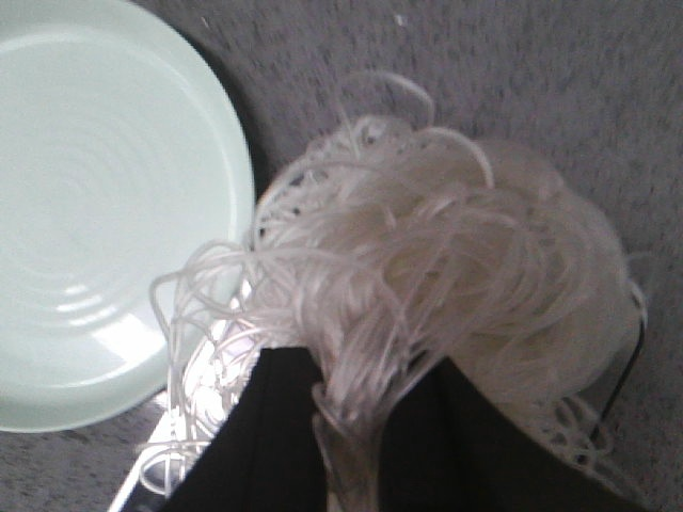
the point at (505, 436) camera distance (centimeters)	8.8
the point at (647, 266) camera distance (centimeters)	23.6
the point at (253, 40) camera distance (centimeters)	24.4
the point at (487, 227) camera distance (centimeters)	15.7
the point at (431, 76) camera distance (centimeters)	24.4
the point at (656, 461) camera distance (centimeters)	22.8
